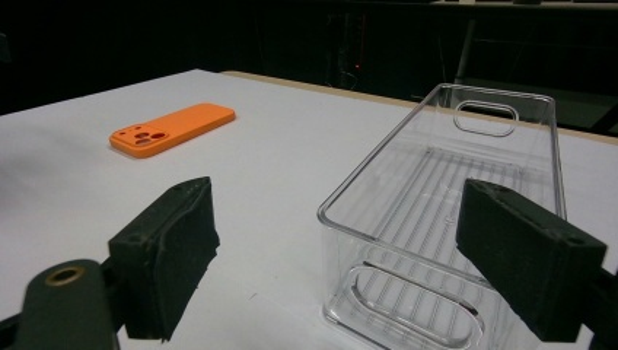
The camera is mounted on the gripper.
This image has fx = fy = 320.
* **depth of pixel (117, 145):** 0.362 m.
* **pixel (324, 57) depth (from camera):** 1.811 m.
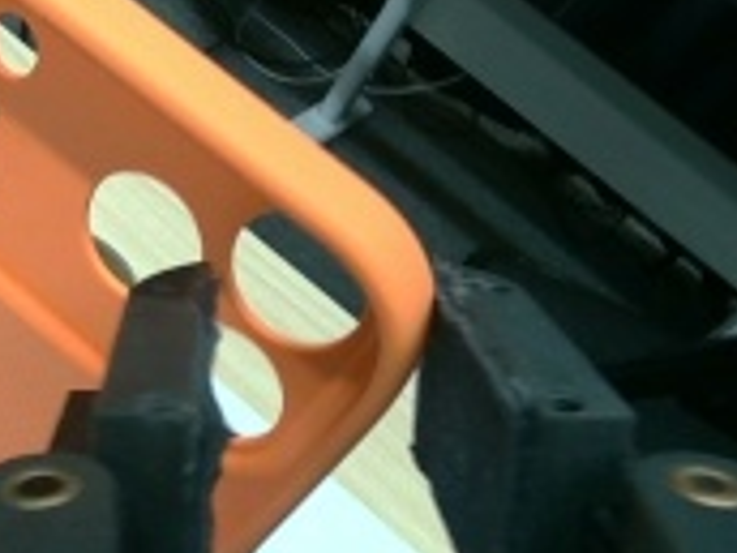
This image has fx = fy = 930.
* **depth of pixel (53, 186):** 0.097 m.
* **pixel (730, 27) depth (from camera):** 1.579 m.
